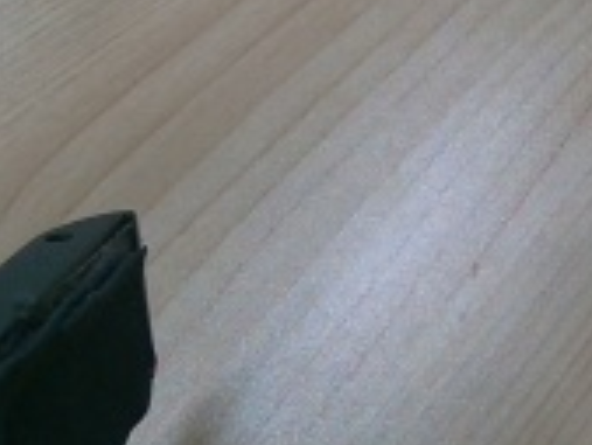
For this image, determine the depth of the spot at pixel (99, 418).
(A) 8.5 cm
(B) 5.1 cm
(A) 8.5 cm

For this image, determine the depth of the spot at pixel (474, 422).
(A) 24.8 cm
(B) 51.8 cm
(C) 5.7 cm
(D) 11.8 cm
(D) 11.8 cm

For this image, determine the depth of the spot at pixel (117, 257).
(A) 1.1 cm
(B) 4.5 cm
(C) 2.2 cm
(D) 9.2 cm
(D) 9.2 cm

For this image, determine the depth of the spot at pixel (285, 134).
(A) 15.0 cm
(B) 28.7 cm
(A) 15.0 cm

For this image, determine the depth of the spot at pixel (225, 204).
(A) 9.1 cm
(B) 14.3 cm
(B) 14.3 cm

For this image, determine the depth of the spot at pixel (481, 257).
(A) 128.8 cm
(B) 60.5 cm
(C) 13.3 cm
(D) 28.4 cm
(C) 13.3 cm

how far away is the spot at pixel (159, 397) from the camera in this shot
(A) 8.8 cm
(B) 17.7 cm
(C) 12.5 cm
(C) 12.5 cm

